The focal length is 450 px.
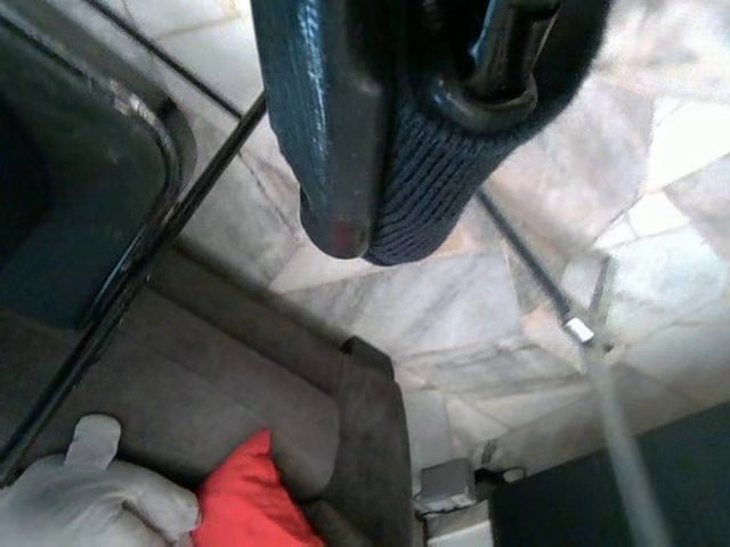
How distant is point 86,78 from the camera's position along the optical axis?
334mm

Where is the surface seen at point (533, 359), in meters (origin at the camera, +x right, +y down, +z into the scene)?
(0.399, 0.187, 1.091)

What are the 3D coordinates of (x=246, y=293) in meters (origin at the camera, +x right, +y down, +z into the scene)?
(-0.240, 0.025, 0.922)

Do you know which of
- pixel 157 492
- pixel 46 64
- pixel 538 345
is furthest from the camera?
pixel 538 345

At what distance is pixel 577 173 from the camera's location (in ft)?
2.552

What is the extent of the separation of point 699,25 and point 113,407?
3.186ft

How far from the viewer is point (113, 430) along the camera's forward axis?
64.0 centimetres

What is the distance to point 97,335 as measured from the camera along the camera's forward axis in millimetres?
476

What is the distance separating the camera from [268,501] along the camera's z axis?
0.677 meters

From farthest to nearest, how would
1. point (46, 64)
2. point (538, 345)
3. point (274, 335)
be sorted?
point (538, 345), point (274, 335), point (46, 64)

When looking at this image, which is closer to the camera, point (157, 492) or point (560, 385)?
point (157, 492)

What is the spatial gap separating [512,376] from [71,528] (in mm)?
931

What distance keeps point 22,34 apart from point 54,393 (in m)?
0.330

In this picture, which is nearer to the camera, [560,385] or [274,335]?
[274,335]

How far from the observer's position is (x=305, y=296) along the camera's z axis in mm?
1014

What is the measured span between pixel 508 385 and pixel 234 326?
70.6cm

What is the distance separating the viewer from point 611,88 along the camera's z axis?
685 mm

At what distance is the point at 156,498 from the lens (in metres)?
0.635

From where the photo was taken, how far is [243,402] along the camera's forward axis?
752mm

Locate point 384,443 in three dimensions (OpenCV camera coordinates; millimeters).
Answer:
(38, 329, 924)

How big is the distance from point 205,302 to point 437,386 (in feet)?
2.092

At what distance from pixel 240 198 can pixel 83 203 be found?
476mm
